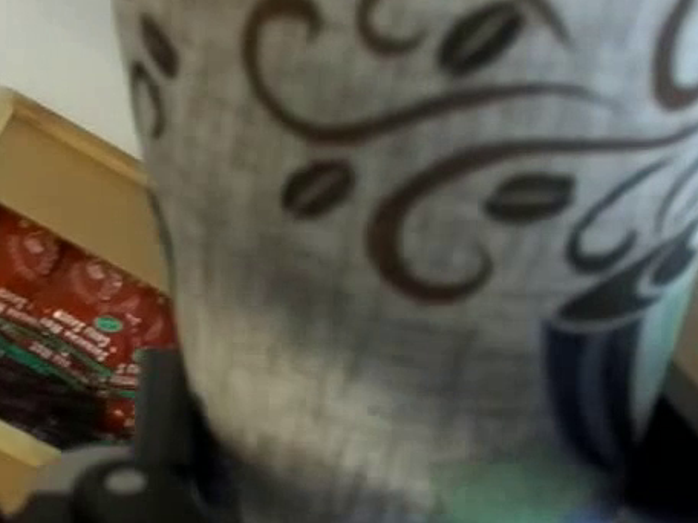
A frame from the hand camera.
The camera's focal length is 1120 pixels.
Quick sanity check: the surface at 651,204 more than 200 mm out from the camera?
No.

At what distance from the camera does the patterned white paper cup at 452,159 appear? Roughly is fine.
109 mm.

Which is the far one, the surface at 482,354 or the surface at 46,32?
The surface at 46,32.

